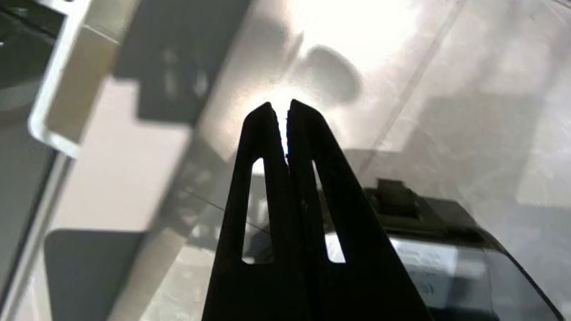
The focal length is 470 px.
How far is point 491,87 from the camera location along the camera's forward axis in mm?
856

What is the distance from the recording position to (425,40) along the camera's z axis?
0.852 m

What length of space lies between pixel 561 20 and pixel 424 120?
27.6 cm

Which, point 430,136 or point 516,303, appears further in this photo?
point 430,136

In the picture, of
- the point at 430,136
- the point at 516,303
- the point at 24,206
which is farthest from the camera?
the point at 430,136

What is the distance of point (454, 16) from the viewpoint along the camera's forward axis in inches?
32.90

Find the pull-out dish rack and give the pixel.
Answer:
[68,72]

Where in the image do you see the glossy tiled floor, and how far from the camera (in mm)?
[510,94], 854 mm

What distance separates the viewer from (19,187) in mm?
400

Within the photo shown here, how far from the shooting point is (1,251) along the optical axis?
423 mm

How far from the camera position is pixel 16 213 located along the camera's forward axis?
41.8 centimetres

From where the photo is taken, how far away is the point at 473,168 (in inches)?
35.27

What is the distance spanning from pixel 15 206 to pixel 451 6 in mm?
753

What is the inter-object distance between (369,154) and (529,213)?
310 mm

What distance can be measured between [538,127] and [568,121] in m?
0.049

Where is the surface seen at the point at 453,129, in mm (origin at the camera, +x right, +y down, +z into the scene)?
(306, -58, 883)

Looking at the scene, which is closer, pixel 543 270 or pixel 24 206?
pixel 24 206

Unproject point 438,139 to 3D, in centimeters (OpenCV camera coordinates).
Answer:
(28.2, -4.0, 89.1)

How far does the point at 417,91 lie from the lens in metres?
0.876
